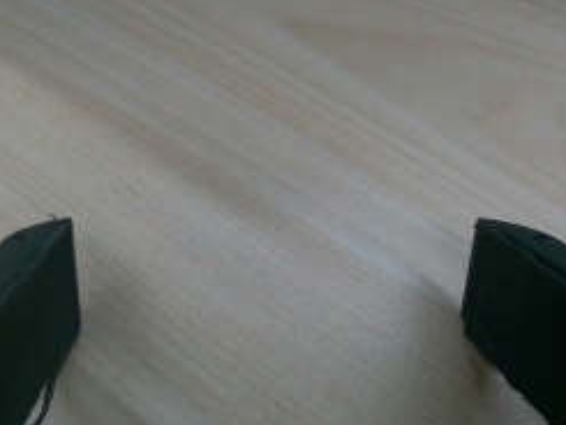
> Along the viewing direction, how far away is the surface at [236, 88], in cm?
13.3 centimetres
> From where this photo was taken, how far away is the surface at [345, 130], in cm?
12.9 centimetres
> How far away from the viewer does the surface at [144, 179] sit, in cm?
11.7 centimetres
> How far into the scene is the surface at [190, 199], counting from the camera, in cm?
11.5 centimetres
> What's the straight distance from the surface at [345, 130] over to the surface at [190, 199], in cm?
4.3 centimetres
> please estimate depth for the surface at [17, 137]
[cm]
12.0 centimetres
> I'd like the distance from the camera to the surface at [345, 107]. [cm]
13.3 centimetres
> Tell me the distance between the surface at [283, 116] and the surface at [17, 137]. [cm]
6.8 centimetres
